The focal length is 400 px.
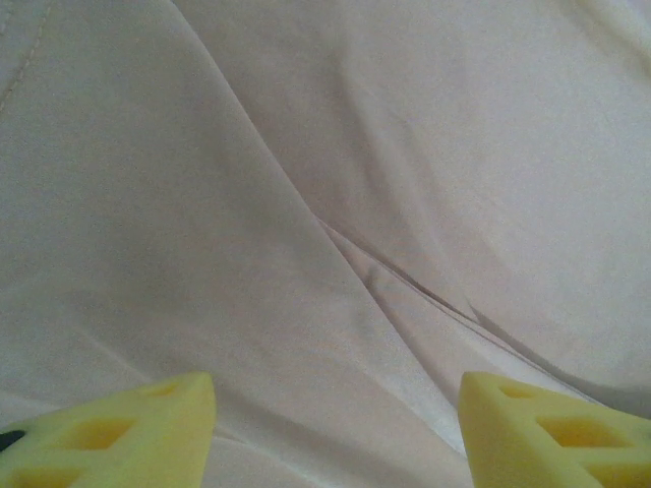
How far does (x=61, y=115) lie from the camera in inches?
3.94

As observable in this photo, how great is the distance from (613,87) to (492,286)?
103 millimetres

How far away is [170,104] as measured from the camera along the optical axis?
109 mm

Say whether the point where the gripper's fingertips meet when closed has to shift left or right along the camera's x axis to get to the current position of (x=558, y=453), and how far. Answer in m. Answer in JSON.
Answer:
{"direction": "right", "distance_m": 0.032}

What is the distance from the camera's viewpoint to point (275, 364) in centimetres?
13.4

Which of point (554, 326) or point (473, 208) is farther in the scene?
point (554, 326)

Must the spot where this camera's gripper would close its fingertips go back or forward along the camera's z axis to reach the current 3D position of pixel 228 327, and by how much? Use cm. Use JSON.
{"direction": "forward", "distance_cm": 3.3}

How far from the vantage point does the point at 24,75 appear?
96 millimetres

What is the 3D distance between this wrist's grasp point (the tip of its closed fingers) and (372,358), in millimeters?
58

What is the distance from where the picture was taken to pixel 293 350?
0.14 metres

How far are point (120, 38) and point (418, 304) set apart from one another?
0.13m

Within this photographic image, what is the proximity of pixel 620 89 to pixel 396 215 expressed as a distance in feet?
0.41

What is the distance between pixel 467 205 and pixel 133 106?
0.12 metres

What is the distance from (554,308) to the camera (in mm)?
182

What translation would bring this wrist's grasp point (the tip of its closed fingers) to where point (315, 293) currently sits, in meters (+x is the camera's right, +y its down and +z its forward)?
(-0.006, -0.019, 0.042)

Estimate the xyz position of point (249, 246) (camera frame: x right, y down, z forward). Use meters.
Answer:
(-0.025, 0.001, 0.124)

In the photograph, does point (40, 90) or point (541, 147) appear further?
point (541, 147)

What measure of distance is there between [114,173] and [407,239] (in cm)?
9.6

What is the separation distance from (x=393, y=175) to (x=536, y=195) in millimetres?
70

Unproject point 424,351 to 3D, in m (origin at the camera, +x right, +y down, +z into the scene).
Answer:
(0.037, 0.042, 0.157)

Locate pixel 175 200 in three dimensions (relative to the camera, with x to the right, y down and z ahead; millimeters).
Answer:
(-44, -13, 114)

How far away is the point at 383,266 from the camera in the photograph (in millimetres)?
144

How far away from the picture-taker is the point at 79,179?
0.341 feet

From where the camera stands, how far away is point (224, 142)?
0.381ft

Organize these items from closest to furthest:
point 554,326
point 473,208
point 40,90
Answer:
1. point 40,90
2. point 473,208
3. point 554,326

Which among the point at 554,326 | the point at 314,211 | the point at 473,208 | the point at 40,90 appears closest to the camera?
the point at 40,90
